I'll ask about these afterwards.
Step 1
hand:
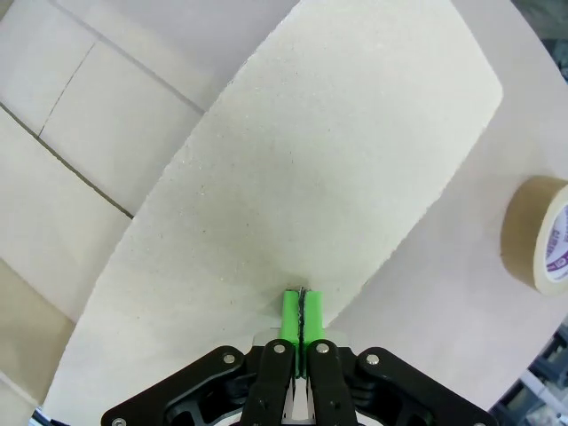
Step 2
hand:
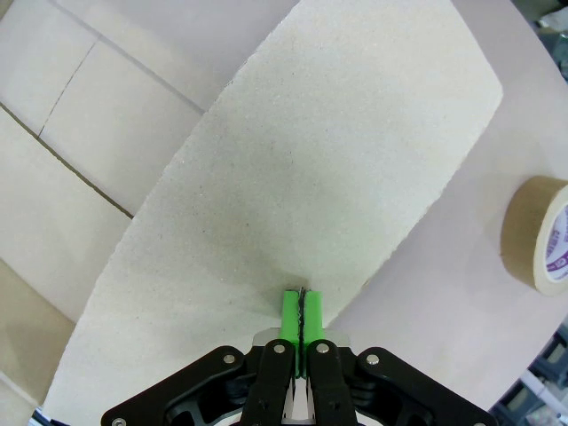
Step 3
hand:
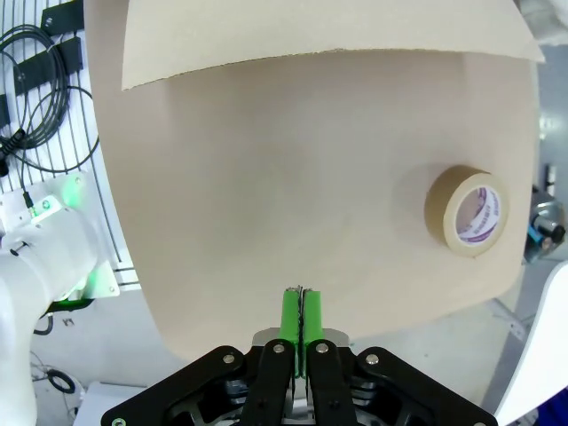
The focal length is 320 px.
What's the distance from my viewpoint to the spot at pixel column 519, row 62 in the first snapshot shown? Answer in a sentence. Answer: The camera is 22.1 centimeters from the spot at pixel column 519, row 62 in the first snapshot shown.
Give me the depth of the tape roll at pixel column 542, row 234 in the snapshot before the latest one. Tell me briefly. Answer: 21.2 centimeters, roughly.
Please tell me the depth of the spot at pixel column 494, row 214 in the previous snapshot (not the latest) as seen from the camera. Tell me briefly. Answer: Roughly 25.5 centimeters from the viewpoint.
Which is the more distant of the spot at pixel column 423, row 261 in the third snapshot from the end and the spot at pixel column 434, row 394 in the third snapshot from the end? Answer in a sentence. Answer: It's the spot at pixel column 423, row 261 in the third snapshot from the end.
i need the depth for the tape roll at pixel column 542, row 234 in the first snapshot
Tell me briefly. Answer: Estimated at 21.2 centimeters.
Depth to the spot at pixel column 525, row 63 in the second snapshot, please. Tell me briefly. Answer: Somewhere near 22.2 centimeters.
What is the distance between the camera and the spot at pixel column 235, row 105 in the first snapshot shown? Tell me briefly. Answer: 11.7 centimeters from the camera.
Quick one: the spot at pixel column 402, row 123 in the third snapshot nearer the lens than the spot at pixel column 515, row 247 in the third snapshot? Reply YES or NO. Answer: YES
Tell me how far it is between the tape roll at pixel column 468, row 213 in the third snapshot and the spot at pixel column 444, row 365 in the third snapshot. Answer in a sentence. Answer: It comes to 179.1 centimeters.
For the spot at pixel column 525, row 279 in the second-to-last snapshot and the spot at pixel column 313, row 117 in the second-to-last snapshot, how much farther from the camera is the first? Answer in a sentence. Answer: The spot at pixel column 525, row 279 in the second-to-last snapshot sits 11.5 centimeters further back.
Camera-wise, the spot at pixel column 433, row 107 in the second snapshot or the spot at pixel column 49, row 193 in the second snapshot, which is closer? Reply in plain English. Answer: Should be the spot at pixel column 433, row 107 in the second snapshot.
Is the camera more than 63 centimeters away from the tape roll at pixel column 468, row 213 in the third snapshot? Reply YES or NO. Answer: NO
